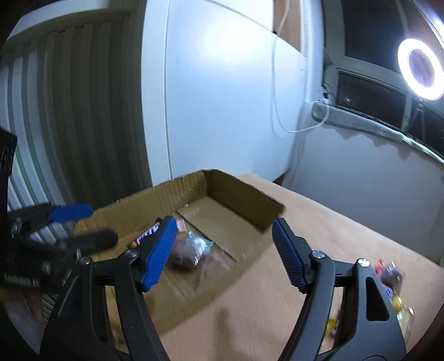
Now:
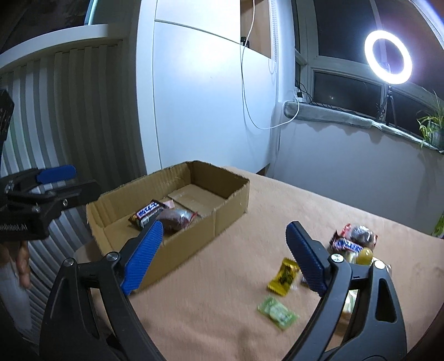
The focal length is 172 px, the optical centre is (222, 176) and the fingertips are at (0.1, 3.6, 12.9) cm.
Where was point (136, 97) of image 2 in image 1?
[140, 86]
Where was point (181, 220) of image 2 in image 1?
[196, 261]
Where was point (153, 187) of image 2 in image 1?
[160, 201]
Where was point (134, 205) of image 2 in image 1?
[134, 225]
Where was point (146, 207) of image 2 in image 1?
[149, 229]
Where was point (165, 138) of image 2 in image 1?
[177, 139]
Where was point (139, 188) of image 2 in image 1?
[142, 203]
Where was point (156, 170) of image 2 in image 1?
[164, 179]
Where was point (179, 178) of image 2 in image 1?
[193, 190]
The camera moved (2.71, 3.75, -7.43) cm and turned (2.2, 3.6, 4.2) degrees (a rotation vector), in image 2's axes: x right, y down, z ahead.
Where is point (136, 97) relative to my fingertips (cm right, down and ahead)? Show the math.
In image 1: (140, 86)
Lens distortion: too large to triangulate
Depth ≈ 25.1 cm
Right of the camera ≈ -15.3 cm
Down from the camera ≈ -13.8 cm
From the fingertips = (right, down, depth) − fingertips = (-15.3, -13.8, 25.1) − (0.1, 3.6, 12.9) = (-15.4, -17.4, 12.2) cm
Between the fingers? no
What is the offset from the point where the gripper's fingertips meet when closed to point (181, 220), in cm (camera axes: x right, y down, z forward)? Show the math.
In image 1: (196, 261)
Lens distortion: too large to triangulate
Depth ≈ 24.2 cm
Right of the camera ≈ -6.1 cm
Down from the camera ≈ 6.5 cm
From the fingertips = (right, down, depth) − fingertips = (-6.1, 6.5, 24.2) − (0.1, 3.6, 12.9) = (-6.2, 2.9, 11.3) cm
Between the fingers? no
